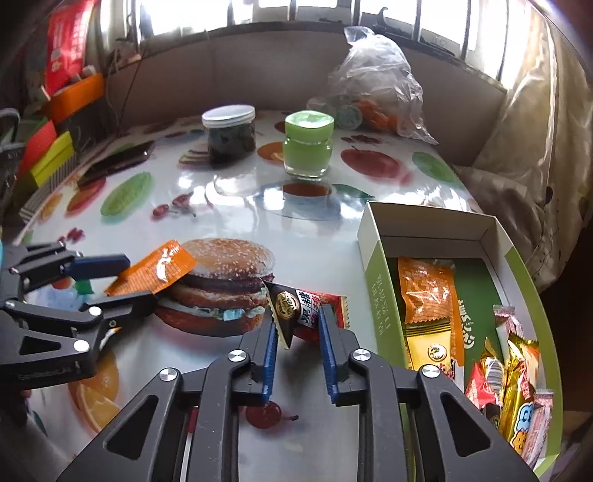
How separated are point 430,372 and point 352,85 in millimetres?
406

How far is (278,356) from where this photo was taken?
4.88 inches

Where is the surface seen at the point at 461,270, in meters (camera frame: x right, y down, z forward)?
(0.144, 0.016, 0.161)

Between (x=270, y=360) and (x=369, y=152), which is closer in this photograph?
(x=270, y=360)

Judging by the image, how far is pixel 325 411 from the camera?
10.3 cm

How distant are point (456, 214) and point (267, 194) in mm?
182

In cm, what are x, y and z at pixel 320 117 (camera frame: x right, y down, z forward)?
(2.6, -14.6, 21.5)

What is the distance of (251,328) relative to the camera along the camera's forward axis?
13.5 cm

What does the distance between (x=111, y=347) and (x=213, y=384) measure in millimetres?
123

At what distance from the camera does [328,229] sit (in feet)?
0.63

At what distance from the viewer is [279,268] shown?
0.17 meters

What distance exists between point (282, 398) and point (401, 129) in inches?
15.66

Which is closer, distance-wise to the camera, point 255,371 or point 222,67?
point 255,371

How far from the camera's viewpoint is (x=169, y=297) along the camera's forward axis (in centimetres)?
14.4

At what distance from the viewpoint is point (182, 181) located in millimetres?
241

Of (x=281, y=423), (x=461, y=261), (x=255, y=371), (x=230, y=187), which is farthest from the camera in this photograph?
(x=230, y=187)

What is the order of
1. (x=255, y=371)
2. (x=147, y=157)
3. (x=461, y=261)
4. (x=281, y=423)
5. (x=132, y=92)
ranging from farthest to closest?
(x=132, y=92) > (x=147, y=157) > (x=461, y=261) > (x=281, y=423) > (x=255, y=371)

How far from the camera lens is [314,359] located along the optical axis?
4.86 inches

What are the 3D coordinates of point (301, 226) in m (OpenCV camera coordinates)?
(0.005, -0.022, 0.194)

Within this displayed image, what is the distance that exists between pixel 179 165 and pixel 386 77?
1.130 feet

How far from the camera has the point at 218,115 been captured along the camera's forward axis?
0.24m

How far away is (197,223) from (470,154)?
676 mm

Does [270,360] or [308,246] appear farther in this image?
[308,246]
